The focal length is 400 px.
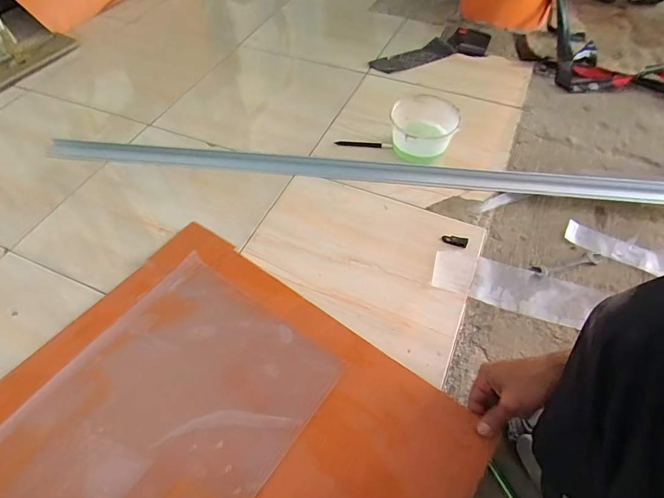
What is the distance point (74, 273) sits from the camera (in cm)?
70.5

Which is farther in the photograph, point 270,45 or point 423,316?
point 270,45

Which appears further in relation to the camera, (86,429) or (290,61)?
(290,61)

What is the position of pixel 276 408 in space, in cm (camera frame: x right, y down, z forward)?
(-7.4, 21.4, 53.4)

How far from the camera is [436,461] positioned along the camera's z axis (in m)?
0.488

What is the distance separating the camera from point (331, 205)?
2.540 feet

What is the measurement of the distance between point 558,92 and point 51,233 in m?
1.222

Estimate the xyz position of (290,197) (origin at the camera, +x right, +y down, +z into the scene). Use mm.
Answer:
(-82, -100, 780)

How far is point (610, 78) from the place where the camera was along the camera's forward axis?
105.8 centimetres

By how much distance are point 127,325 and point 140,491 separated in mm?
230

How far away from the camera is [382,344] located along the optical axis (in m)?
0.611

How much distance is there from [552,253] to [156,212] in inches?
29.53

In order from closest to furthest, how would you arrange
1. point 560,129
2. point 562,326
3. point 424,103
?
point 562,326 → point 424,103 → point 560,129

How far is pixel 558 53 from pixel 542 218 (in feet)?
2.119

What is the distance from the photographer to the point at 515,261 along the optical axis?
71.6 centimetres

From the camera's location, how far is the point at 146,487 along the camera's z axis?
19.17 inches

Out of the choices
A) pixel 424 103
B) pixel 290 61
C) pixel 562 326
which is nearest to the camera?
pixel 562 326

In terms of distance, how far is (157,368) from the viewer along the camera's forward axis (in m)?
0.568

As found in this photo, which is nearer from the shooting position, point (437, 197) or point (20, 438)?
point (20, 438)

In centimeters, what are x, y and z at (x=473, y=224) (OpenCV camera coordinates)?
(26.6, -4.6, 75.0)

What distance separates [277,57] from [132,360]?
85.5 cm

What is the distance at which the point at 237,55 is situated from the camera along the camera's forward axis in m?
1.065

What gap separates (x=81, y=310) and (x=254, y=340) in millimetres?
315
